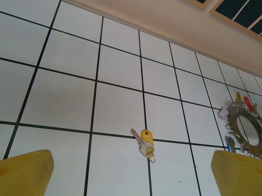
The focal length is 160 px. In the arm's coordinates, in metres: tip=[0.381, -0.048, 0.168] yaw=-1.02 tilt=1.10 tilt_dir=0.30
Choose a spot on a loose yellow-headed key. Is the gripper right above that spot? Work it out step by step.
Loose yellow-headed key: pixel (145, 139)
Spot straight below the gripper: (80, 183)
Error right in the picture ≈ 0.100 m
Error up in the picture ≈ 0.073 m
Picture right, in the arm's axes = (cos(yaw), sin(yaw)) = (cos(-1.02), sin(-1.02)) = (0.523, -0.852)
Picture up, in the arm's axes = (-sin(yaw), cos(yaw)) = (0.852, 0.523)
Move = error right × picture right + error up × picture up = 0.100 × (0.523, -0.852) + 0.073 × (0.852, 0.523) = (0.114, -0.047) m
Target = tip + move = (0.381, -0.048) + (0.114, -0.047) = (0.495, -0.095) m
Distance to move = √(0.114² + (-0.047)²) = 0.123 m
Lined up (within 0.02 m)? 0.123 ≥ 0.02, so no
